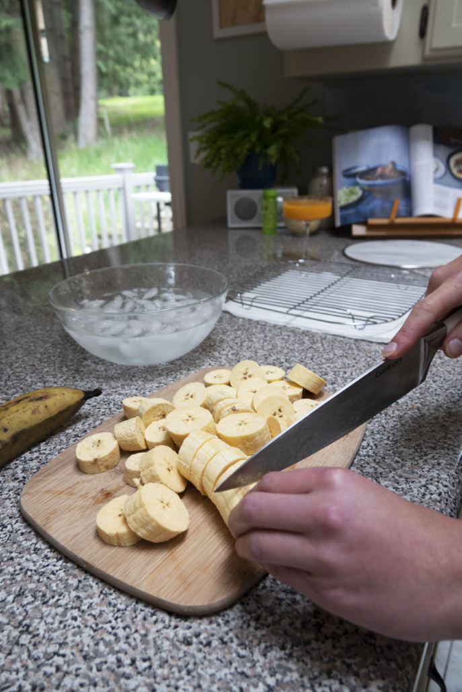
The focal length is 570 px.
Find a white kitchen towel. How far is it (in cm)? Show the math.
Position in the image: (331, 301)
Edges: (228, 299), (415, 302)
Size in pixels = √((415 − 228)² + (302 − 299)²) = 187 px
Actual size ≈ 35.4 cm
Distance from the camera = focal length × actual size ÷ size in pixels = 570 × 35.4 ÷ 187 = 107.9 cm
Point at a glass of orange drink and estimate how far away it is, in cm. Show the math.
Position in the image: (306, 211)
Edges: (298, 260), (313, 194)
Size in pixels = √((313 − 298)² + (260 − 194)²) = 68 px
Actual size ≈ 17.1 cm
Distance from the camera = focal length × actual size ÷ size in pixels = 570 × 17.1 ÷ 68 = 143.3 cm
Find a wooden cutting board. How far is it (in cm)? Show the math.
Position in the image: (147, 564)
Edges: (23, 514), (347, 467)
Size in pixels = √((347 − 23)² + (514 − 467)²) = 327 px
Actual size ≈ 32.0 cm
Distance from the camera = focal length × actual size ÷ size in pixels = 570 × 32.0 ÷ 327 = 55.8 cm
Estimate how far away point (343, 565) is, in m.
0.46
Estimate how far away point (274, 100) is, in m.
1.97
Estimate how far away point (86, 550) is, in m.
0.55
